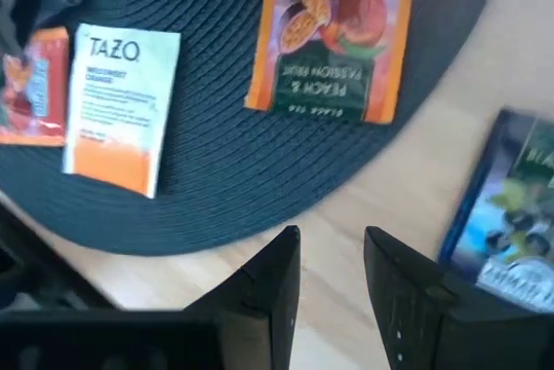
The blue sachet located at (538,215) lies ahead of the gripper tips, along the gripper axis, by 1.5 centimeters.
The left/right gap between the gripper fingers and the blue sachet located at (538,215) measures 7.6 centimeters to the right.
